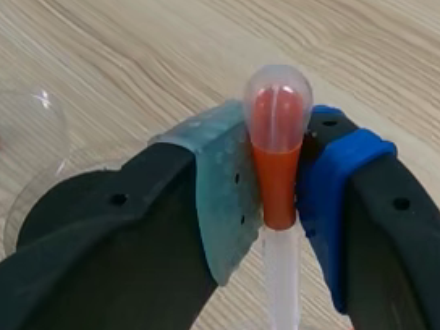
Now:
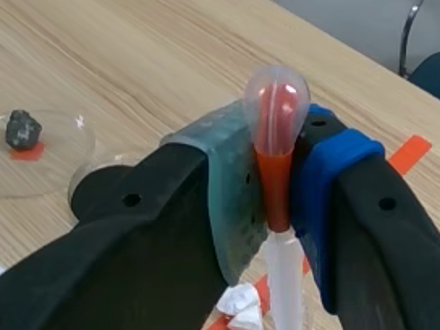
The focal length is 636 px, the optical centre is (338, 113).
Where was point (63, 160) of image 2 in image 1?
[20, 167]
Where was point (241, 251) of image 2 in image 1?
on the gripper
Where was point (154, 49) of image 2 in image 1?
out of view
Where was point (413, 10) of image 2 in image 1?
out of view
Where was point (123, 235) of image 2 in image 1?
on the gripper
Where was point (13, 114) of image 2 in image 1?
out of view
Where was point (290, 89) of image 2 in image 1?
moved
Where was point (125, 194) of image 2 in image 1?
on the gripper
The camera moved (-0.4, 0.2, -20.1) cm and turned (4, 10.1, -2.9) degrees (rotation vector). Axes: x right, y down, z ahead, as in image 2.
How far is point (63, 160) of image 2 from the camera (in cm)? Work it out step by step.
In image 1: (20, 167)
Lens distortion: small
Corrected for the turn = (20, 167) rotated by (-4, -10.1, 2.9) degrees = (-143, 200)
Shift in x = -143 - 63 = -206 px
Pixels from centre = -143 - 338 = -481 px
Depth = (focal length * move right - pixels from centre * move ahead) / shift = (636 * (-0.4) - (-481) * (-20.1)) / (-206) = (-254.4 - 9668.1) / (-206) = -9922.5 / (-206) = 48.2 cm
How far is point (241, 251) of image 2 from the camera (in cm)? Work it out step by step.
In image 1: it moves with the camera, so can't triangulate
Depth: about 11.2 cm
